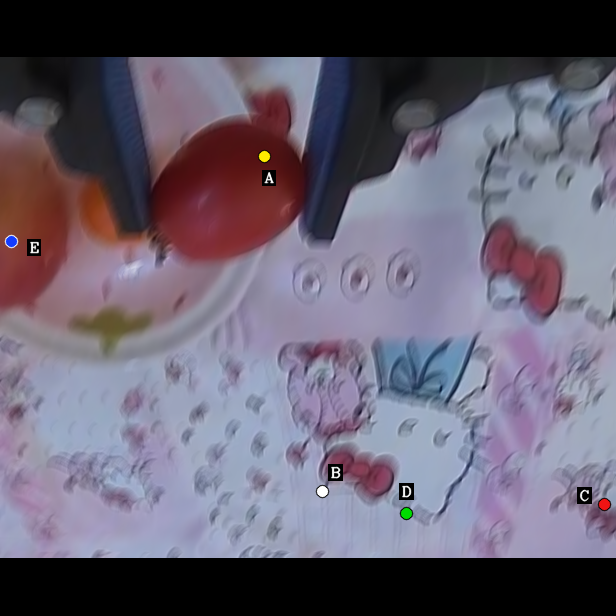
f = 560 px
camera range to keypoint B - 33.2 cm
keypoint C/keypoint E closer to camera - keypoint E
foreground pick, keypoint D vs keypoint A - keypoint A
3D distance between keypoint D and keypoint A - 28.6 cm
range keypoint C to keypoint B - 17.8 cm
